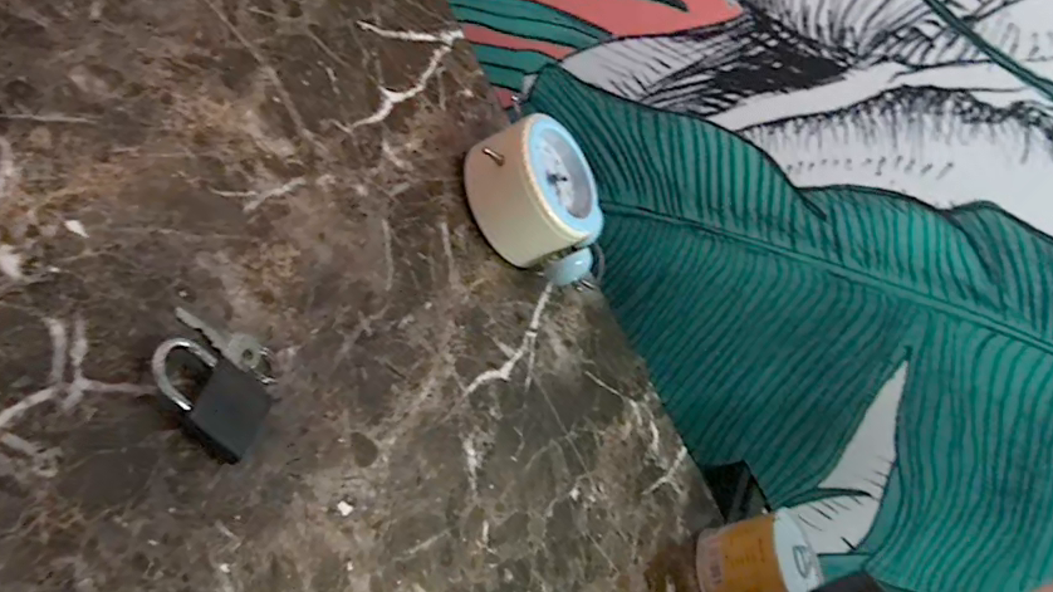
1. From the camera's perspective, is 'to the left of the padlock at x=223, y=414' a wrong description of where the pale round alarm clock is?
yes
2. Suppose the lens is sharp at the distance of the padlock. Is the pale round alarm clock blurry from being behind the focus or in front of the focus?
behind the focus
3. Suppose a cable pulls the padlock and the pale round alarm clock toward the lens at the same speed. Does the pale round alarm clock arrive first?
no
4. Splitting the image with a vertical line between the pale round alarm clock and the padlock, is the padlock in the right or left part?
left
